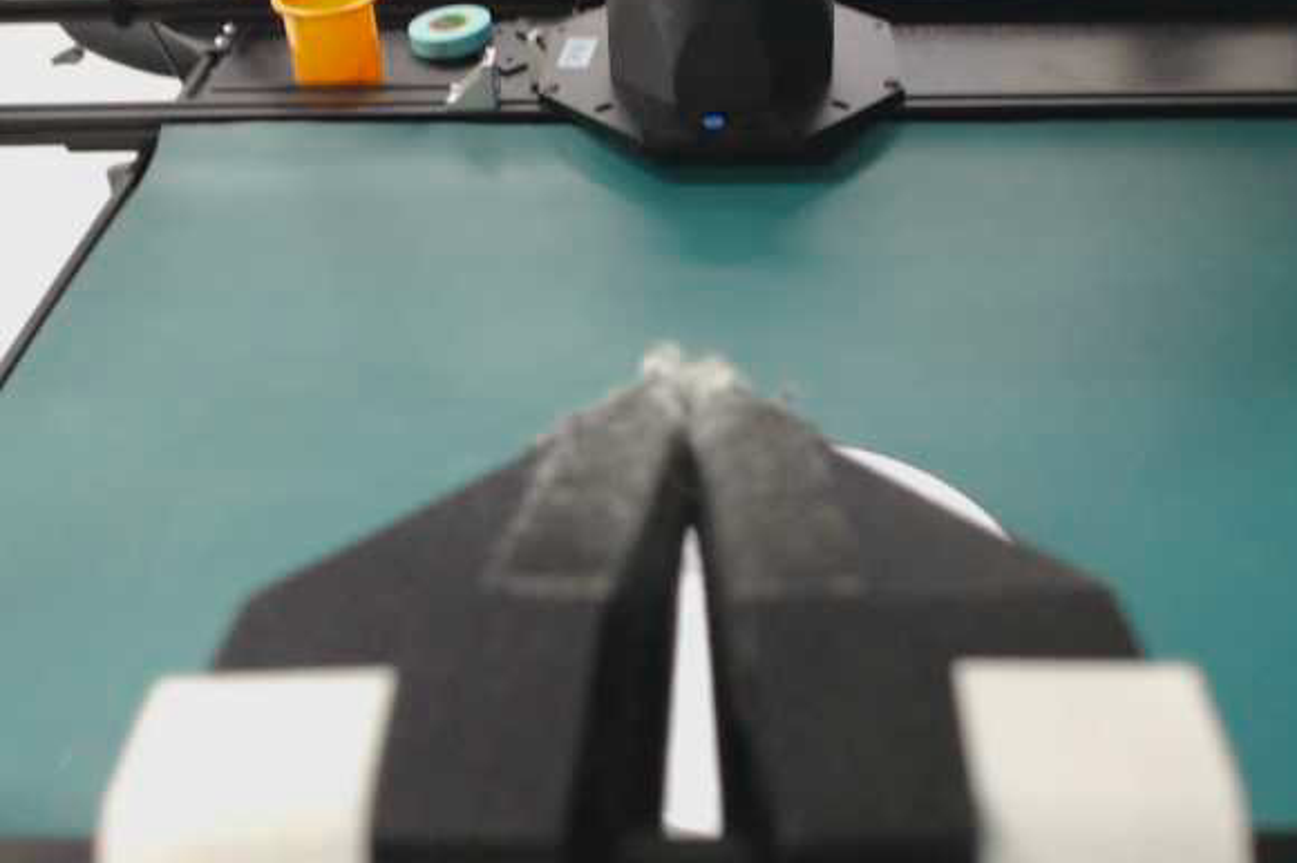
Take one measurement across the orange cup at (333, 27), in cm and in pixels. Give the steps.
True span ≈ 4.9 cm
Endpoints: (287, 27), (376, 27)
Span in the image = 376 − 287 = 89 px
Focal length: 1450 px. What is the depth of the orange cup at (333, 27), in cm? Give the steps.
Depth = focal length × true span ÷ span in the image = 1450 × 4.9 ÷ 89 = 79.8 cm
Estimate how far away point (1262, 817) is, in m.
0.438
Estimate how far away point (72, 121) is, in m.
0.784
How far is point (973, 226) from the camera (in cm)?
71.6
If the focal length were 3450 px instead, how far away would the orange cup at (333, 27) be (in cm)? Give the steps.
Depth = focal length × true span ÷ span in the image = 3450 × 4.9 ÷ 89 = 189.9 cm
